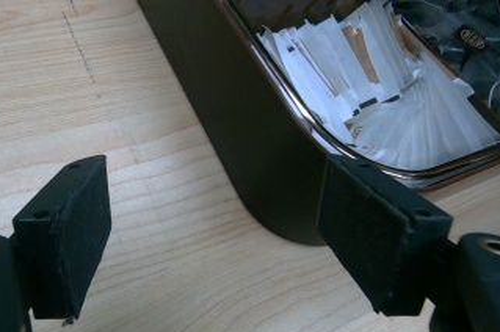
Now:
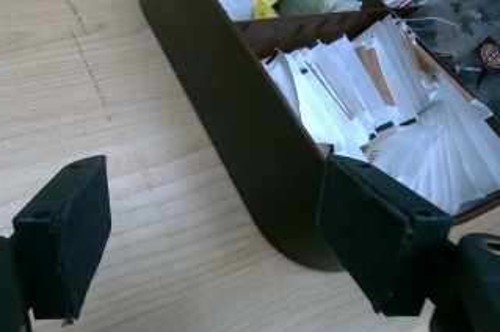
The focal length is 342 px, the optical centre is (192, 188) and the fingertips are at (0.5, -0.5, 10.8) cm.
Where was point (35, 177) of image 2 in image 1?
[24, 150]
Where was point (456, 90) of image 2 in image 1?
[440, 68]
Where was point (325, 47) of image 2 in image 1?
[312, 27]
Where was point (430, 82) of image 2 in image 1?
[414, 60]
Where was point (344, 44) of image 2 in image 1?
[331, 24]
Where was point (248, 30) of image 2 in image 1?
[237, 7]
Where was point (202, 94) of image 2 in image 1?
[191, 73]
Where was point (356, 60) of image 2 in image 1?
[343, 39]
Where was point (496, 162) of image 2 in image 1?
[474, 135]
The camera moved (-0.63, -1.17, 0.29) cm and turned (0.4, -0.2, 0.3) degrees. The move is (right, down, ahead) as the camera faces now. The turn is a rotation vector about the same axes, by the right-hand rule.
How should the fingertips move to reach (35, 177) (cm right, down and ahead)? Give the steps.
In image 1: (24, 150)
Lens distortion: small
With the camera's turn undone = (24, 150) rotated by (-0.4, 0.2, -0.3) degrees = (25, 153)
Disparity in y = 153 − 177 = -24 px
Pixels from centre = 153 − 188 = -35 px
Depth = (focal length × move down − pixels from centre × move ahead) / disparity = (342 × (-1.17) − (-35) × 0.29) / (-24) = (-400.14 − (-10.15)) / (-24) = -389.99 / (-24) = 16.2 cm
Right of the camera = (x − centre x) × depth / focal length = (35 − 192) × 16.2 / 342 = -7.4 cm
Down from the camera = (y − centre y) × depth / focal length = (177 − 188) × 16.2 / 342 = -0.5 cm
Offset = (right, down, depth) − fingertips = (-7.4, -0.5, 16.2) − (0.5, -0.5, 10.8) = (-7.9, 0.0, 5.4) cm
Would the fingertips close on that exact spot? no
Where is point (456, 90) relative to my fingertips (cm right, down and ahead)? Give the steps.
In image 1: (440, 68)
Lens distortion: small
With the camera's turn undone = (440, 68) rotated by (-0.4, 0.2, -0.3) degrees = (441, 69)
Disparity in y = 69 − 90 = -21 px
Pixels from centre = 69 − 188 = -119 px
Depth = (focal length × move down − pixels from centre × move ahead) / disparity = (342 × (-1.17) − (-119) × 0.29) / (-21) = (-400.14 − (-34.51)) / (-21) = -365.63 / (-21) = 17.4 cm
Right of the camera ≈ 13.6 cm
Down from the camera ≈ -5.1 cm
Offset = (right, down, depth) − fingertips = (13.6, -5.1, 17.4) − (0.5, -0.5, 10.8) = (13.1, -4.6, 6.6) cm
Would the fingertips close on that exact spot? no
